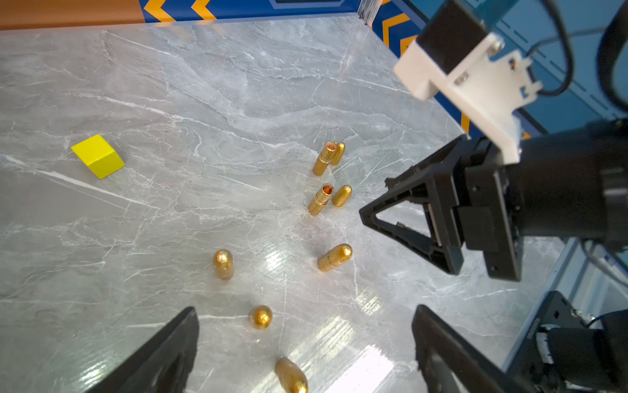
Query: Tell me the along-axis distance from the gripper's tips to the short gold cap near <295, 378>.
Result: 1.2 inches
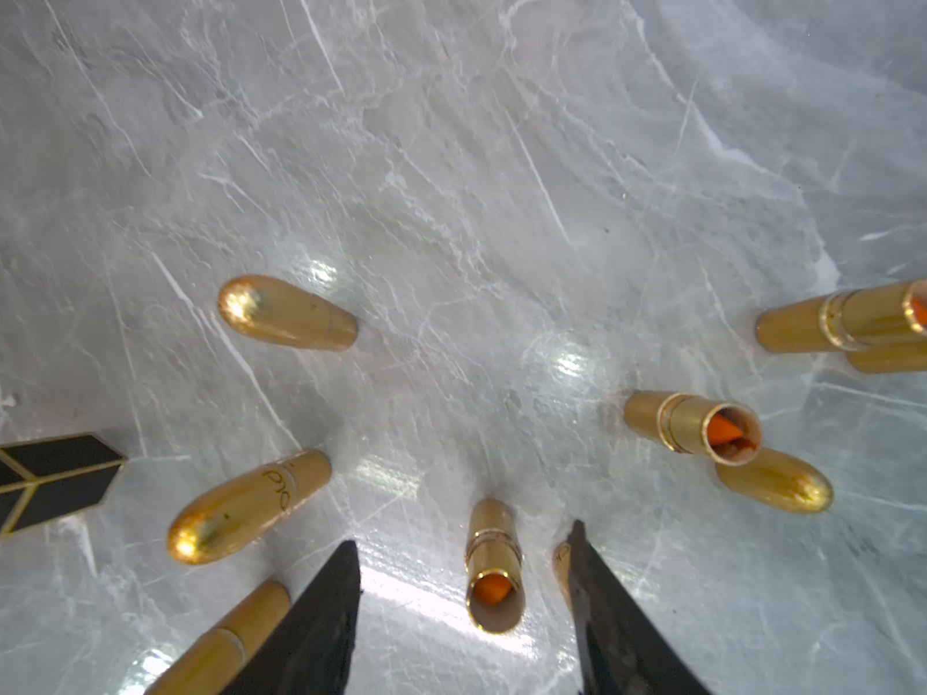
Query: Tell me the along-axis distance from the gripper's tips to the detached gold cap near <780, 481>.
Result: 1.4 inches
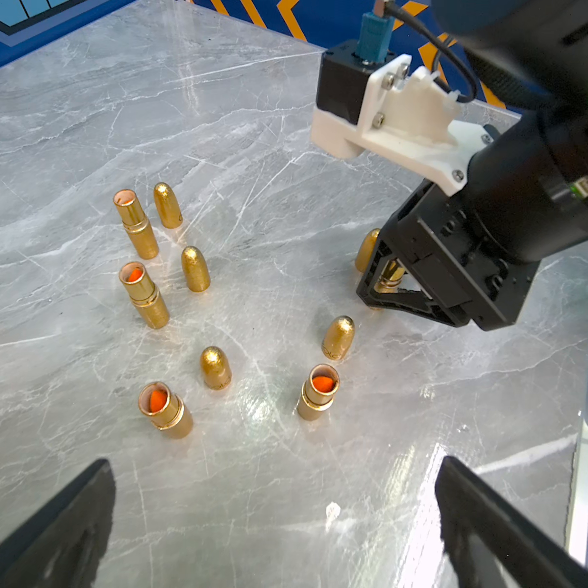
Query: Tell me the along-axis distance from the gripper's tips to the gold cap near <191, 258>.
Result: 6.5 inches
